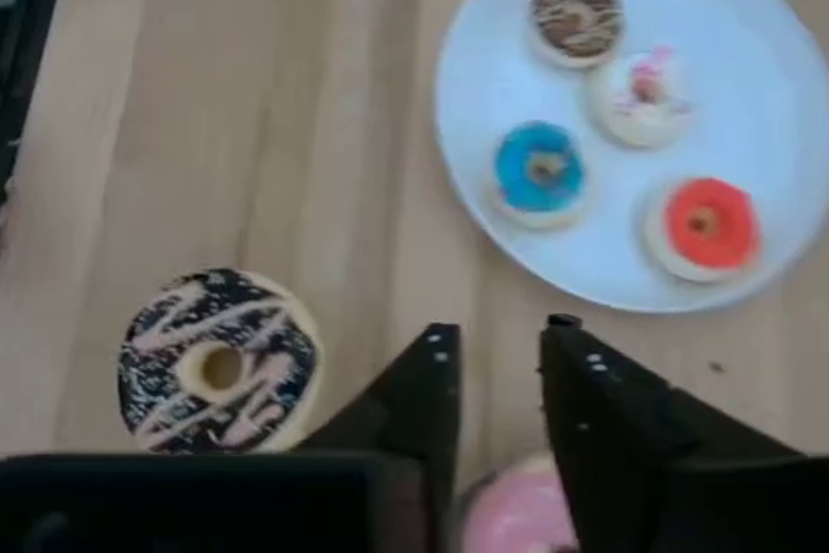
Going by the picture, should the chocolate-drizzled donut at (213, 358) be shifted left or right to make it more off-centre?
left
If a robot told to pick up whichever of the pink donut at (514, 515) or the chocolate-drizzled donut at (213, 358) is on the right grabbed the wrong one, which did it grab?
the chocolate-drizzled donut
